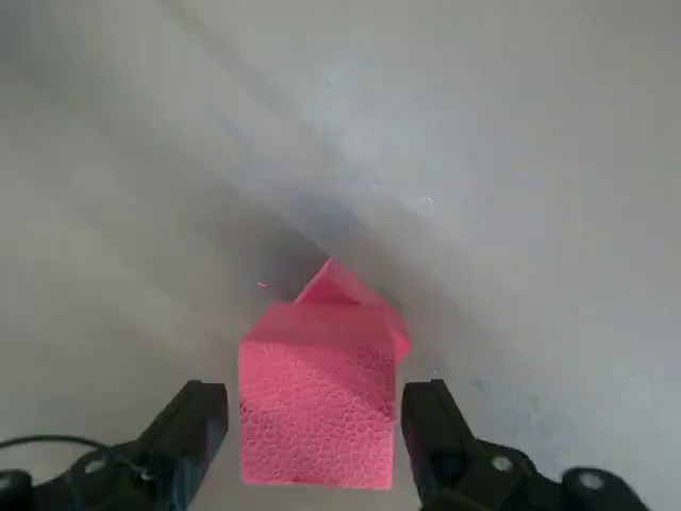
- 3D dist the surface at <110, 218> to the surface at <649, 279> (mm): 357
- the surface at <649, 279> depth from viewpoint (mm): 266
- the surface at <168, 353> z-depth (mm): 284
- the surface at <356, 369> camera distance (mm): 150
- distant one of the surface at <382, 357>, the surface at <524, 294>: surface at <524, 294>
- depth at the surface at <111, 385> (mm): 289
- depth of the surface at <110, 218> (mm): 271
- real distance the surface at <356, 369> to the surface at <524, 294> (mm): 166
